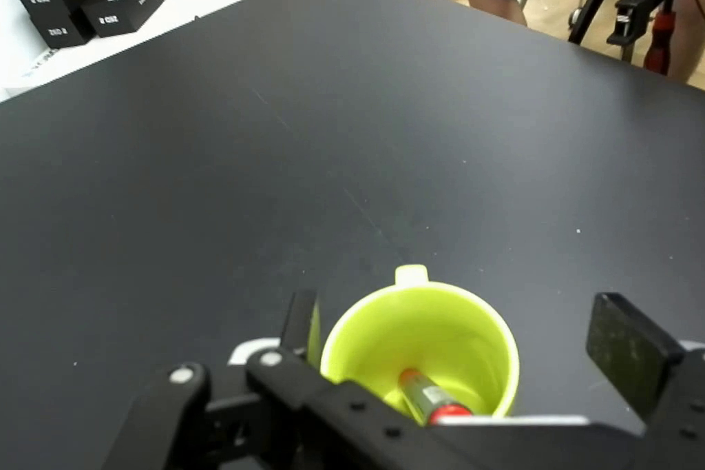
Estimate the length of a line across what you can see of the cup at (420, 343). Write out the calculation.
Real size ≈ 8.4 cm
Opposite edges: (348, 309), (517, 390)
Size in pixels = sqrt((517 - 348)^2 + (390 - 309)^2) = 187 px
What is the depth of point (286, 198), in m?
0.461
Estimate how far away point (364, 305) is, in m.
0.244
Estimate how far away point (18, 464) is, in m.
0.331
